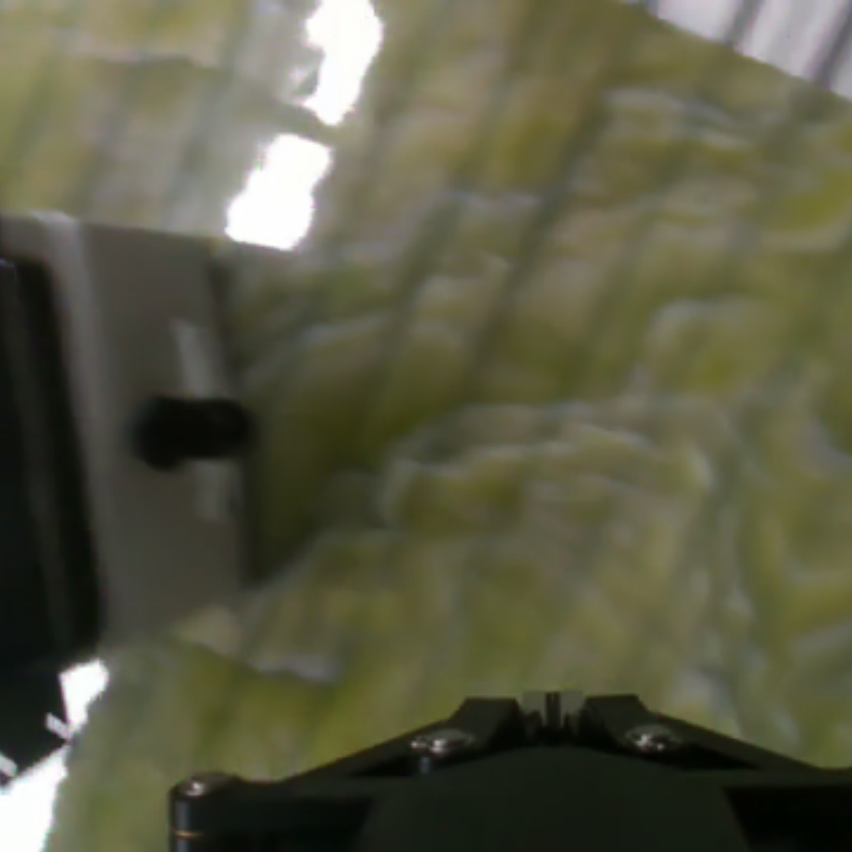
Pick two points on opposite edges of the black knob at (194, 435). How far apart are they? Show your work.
True span ≈ 2.3 cm
Opposite edges: (194, 401), (194, 460)
Apparent span = 460 − 401 = 59 px
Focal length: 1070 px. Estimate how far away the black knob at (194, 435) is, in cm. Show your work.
Depth = focal length × true span / apparent span = 1070 × 2.3 / 59 = 41.7 cm
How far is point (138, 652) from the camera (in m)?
0.487
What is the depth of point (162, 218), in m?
0.462
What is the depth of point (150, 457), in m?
0.397
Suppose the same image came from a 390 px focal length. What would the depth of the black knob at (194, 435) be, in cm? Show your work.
Depth = focal length × true span / apparent span = 390 × 2.3 / 59 = 15.2 cm
